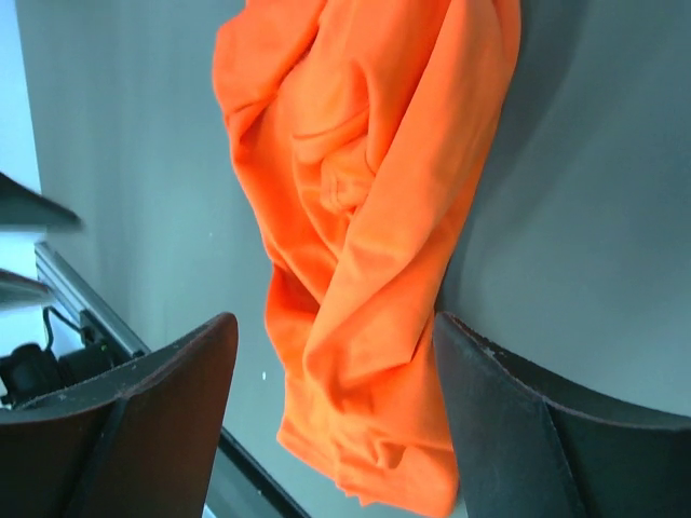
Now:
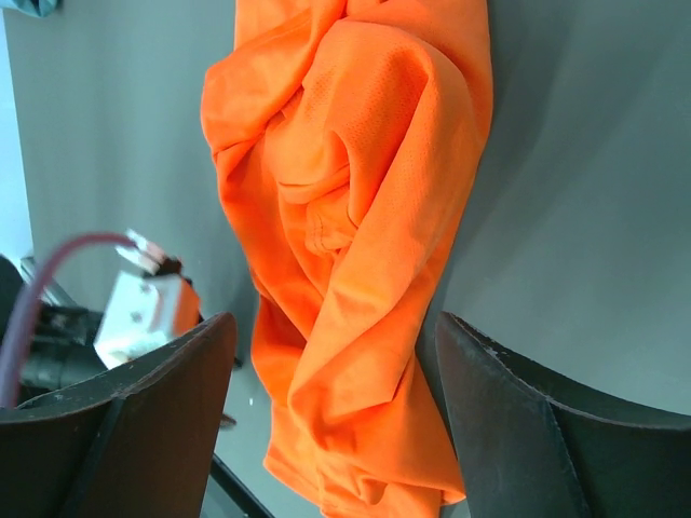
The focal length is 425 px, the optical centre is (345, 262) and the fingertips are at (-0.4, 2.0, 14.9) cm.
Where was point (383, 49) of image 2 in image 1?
out of view
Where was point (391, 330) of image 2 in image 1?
[409, 286]
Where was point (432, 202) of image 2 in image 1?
[456, 136]
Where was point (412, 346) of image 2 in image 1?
[432, 304]
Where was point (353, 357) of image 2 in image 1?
[370, 316]
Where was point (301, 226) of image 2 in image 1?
[316, 187]
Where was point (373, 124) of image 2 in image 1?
[394, 48]
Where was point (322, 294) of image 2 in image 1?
[337, 255]
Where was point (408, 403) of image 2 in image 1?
[428, 362]
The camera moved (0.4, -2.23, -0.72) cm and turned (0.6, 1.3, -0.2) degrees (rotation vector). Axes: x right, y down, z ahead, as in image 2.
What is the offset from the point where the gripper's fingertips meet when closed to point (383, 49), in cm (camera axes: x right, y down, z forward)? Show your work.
Same point in image 1: out of view, so can't triangulate
Estimated depth: about 14.2 cm
Right of the camera = (x - centre x) * depth / focal length = (383 - 345) * 14.2 / 425 = 1.3 cm
Down from the camera = (y - centre y) * depth / focal length = (49 - 262) * 14.2 / 425 = -7.1 cm
From the fingertips = (right, down, depth) - fingertips = (1.3, -7.1, 14.2) - (-0.4, 2.0, 14.9) = (1.7, -9.1, -0.7) cm
Would closing now pinch that exact spot? no
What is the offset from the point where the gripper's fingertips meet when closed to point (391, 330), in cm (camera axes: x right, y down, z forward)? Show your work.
Same point in image 1: (409, 286)
Lens distortion: small
Corrected for the turn = (409, 286) rotated by (-0.6, -1.3, 0.2) degrees = (399, 291)
Disparity in y = 291 - 330 = -39 px
Pixels from centre = 291 - 262 = 29 px
Depth = (focal length * move down - pixels from centre * move ahead) / disparity = (425 * (-2.23) - 29 * (-0.72)) / (-39) = (-947.75 - (-20.88)) / (-39) = -926.87 / (-39) = 23.8 cm
Right of the camera = (x - centre x) * depth / focal length = (391 - 345) * 23.8 / 425 = 2.6 cm
Down from the camera = (y - centre y) * depth / focal length = (330 - 262) * 23.8 / 425 = 3.8 cm
From the fingertips = (right, down, depth) - fingertips = (2.6, 3.8, 23.8) - (-0.4, 2.0, 14.9) = (3.0, 1.8, 8.9) cm
Would closing now pinch that exact spot? no
